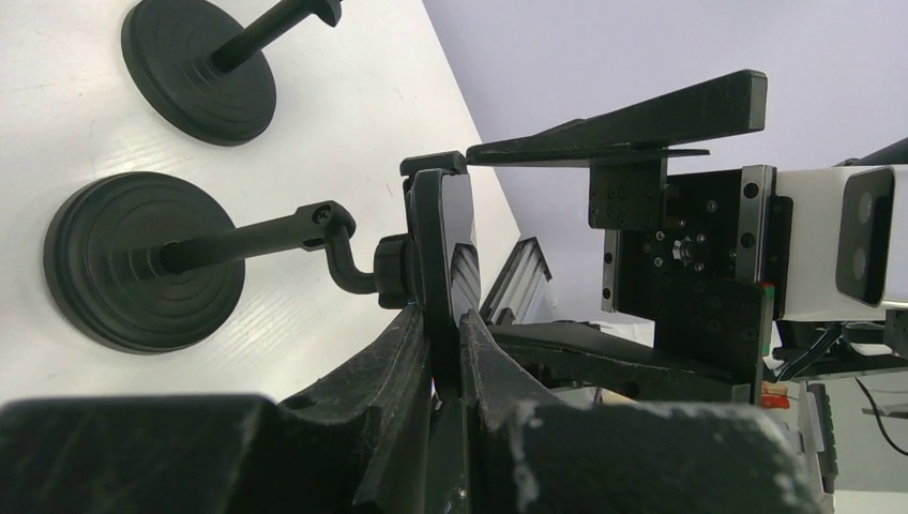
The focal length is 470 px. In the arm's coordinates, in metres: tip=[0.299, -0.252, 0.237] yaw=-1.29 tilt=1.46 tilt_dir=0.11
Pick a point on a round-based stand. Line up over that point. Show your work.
Round-based stand: at (146, 311)
Going straight down, the gripper lands at: (117, 388)
Error right in the image ≈ -0.004 m
Error up in the image ≈ 0.043 m
Image right, in the arm's axes = (cos(yaw), sin(yaw)) = (cos(-1.29), sin(-1.29)) = (0.277, -0.961)
Image up, in the arm's axes = (-sin(yaw), cos(yaw)) = (0.961, 0.277)
Move = error right × image right + error up × image up = -0.004 × (0.277, -0.961) + 0.043 × (0.961, 0.277) = (0.040, 0.016) m
Goal = tip + move = (0.299, -0.252) + (0.040, 0.016) = (0.339, -0.236) m
Length of the move = √(0.040² + 0.016²) = 0.043 m
Already lined up (within 0.02 m)? 0.043 ≥ 0.02, so no
